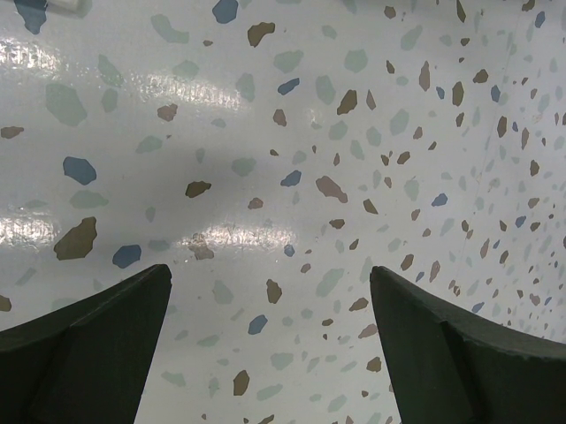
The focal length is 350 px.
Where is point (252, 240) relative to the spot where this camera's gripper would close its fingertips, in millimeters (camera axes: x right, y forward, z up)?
(-15, 75, 8)

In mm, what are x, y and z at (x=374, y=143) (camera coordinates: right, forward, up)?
(62, 251, 52)

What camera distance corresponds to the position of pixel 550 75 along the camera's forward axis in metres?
0.331

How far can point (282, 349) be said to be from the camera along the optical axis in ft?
0.833

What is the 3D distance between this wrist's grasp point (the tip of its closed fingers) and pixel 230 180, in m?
0.079

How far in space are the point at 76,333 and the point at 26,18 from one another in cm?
14.7

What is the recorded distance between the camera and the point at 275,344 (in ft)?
0.821

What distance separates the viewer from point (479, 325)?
8.3 cm

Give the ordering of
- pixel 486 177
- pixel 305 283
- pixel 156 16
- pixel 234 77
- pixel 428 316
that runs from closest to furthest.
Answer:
pixel 428 316 < pixel 156 16 < pixel 234 77 < pixel 305 283 < pixel 486 177

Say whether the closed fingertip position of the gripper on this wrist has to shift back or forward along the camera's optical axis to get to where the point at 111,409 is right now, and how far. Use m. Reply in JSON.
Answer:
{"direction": "back", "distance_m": 0.051}

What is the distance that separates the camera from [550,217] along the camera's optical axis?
15.43 inches

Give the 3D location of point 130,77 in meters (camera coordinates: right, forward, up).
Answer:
(-0.079, 0.171, 0.069)

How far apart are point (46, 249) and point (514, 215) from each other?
1.321 ft

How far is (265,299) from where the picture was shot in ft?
0.779

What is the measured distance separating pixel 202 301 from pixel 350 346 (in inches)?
5.48

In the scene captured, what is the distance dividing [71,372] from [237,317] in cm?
15.6

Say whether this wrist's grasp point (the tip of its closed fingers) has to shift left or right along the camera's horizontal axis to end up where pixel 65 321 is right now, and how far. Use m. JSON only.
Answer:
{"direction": "left", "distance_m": 0.047}

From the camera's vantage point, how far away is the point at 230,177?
20.7cm

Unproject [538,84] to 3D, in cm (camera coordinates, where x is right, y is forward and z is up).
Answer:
(23.9, 32.6, 12.5)

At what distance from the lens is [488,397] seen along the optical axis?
64mm

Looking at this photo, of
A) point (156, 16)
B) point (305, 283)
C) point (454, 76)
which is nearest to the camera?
point (156, 16)

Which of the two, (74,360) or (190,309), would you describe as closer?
(74,360)

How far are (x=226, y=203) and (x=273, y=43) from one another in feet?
0.322

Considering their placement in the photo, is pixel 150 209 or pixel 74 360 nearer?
pixel 74 360

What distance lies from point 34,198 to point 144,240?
0.055 metres

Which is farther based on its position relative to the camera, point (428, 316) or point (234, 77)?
point (234, 77)

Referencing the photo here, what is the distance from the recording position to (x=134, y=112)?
0.176 m
